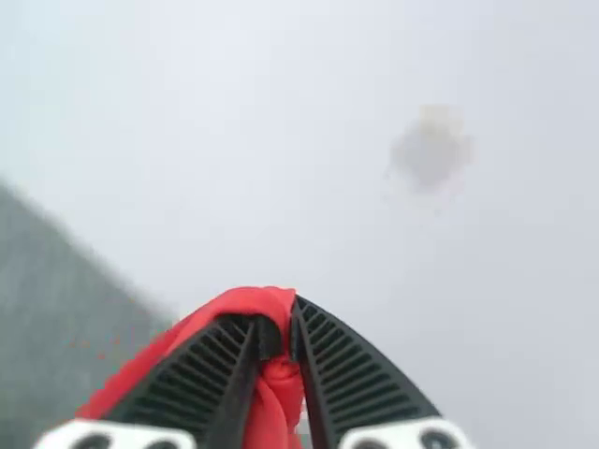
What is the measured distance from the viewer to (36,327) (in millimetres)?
444

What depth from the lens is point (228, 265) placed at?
0.54m

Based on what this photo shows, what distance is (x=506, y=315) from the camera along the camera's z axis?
1.498 ft

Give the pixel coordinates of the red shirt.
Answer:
(270, 383)

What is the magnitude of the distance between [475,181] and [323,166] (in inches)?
6.75

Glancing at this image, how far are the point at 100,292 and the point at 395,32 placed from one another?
46.5 cm

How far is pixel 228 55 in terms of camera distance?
0.49 metres

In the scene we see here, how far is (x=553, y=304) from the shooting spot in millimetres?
448

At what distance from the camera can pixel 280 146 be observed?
50.3 cm

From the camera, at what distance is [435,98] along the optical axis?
1.543 ft

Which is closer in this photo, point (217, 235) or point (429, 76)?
point (429, 76)

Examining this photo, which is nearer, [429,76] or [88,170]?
[429,76]

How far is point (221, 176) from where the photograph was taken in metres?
0.52

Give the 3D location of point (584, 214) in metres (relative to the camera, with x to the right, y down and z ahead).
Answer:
(0.292, -0.011, 0.448)

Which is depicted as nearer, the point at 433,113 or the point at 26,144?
the point at 433,113

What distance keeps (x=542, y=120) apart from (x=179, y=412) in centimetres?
48.3

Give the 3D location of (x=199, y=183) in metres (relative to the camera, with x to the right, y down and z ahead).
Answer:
(-0.135, -0.051, 0.521)

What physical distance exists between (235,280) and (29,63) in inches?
14.03
